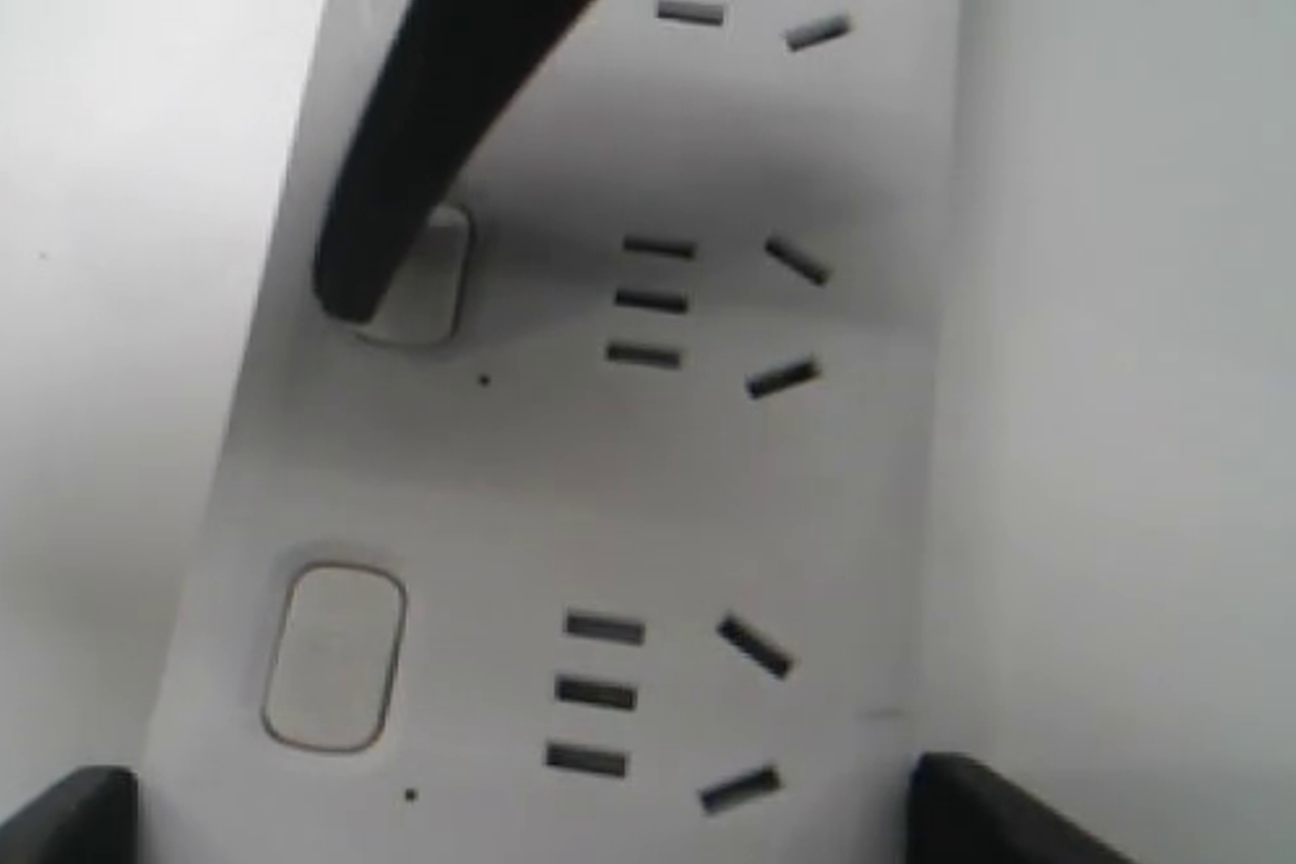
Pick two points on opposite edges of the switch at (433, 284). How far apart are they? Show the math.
Real span ≈ 1.5 cm
Edge pixels: (388, 345), (472, 232)
Apparent span = √((472 - 388)² + (345 - 232)²) = 141 px
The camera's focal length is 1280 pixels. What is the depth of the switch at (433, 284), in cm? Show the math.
Depth = focal length × real span / apparent span = 1280 × 1.5 / 141 = 13.6 cm
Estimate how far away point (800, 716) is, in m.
0.118
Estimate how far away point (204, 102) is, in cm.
17.5
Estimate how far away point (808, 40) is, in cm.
14.1
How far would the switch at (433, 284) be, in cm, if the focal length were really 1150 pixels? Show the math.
Depth = focal length × real span / apparent span = 1150 × 1.5 / 141 = 12.2 cm
